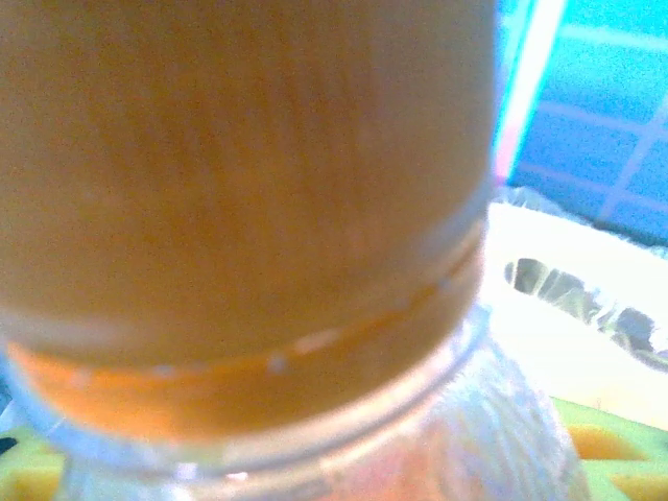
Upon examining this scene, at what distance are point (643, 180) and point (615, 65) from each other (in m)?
0.06

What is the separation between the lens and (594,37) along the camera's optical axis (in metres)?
0.17

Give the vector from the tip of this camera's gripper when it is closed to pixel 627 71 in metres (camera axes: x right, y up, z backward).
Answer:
(0.127, 0.112, -0.082)

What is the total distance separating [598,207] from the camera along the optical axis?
0.716 feet

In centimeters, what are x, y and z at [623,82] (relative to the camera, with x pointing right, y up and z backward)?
(12.9, 7.4, -17.9)

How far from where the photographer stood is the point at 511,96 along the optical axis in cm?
20.9

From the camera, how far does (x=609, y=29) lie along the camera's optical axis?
171 mm

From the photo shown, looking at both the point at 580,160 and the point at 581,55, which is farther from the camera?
the point at 580,160

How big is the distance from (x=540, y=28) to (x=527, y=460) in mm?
190

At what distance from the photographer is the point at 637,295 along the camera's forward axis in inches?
6.63

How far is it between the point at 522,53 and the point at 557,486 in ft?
0.65

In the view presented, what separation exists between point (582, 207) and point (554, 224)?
0.158 ft

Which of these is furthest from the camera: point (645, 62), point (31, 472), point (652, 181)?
point (652, 181)

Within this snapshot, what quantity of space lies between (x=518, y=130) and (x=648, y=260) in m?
0.09

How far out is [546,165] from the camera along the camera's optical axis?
0.22 metres

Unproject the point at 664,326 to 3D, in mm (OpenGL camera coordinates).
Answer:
(131, -30, -159)

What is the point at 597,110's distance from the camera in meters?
0.19

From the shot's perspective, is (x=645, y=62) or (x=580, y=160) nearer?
(x=645, y=62)

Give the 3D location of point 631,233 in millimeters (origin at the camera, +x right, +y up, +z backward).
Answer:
(160, 9, -216)

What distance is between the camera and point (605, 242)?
7.05 inches

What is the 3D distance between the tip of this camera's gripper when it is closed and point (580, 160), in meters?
0.19

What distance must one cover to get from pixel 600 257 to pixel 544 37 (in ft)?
0.34

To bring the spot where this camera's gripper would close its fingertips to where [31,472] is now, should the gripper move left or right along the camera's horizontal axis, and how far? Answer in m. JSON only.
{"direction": "left", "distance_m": 0.046}

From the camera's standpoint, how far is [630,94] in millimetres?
180

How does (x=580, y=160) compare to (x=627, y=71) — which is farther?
(x=580, y=160)

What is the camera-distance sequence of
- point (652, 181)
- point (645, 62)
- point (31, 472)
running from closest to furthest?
point (31, 472) → point (645, 62) → point (652, 181)
